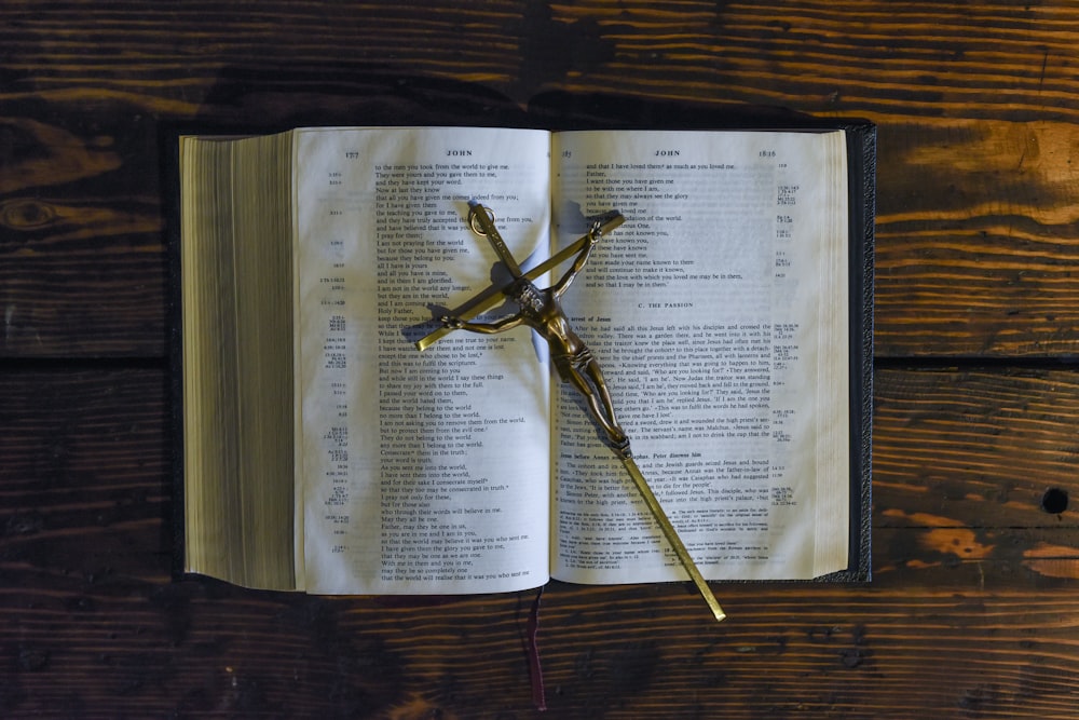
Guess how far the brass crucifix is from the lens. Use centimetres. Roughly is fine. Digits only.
45

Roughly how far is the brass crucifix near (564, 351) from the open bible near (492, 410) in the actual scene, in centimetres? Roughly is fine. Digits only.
4

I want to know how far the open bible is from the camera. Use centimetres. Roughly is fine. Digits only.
47

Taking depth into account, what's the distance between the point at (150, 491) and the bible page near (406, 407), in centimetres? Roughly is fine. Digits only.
13

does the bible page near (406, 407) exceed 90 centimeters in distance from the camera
no

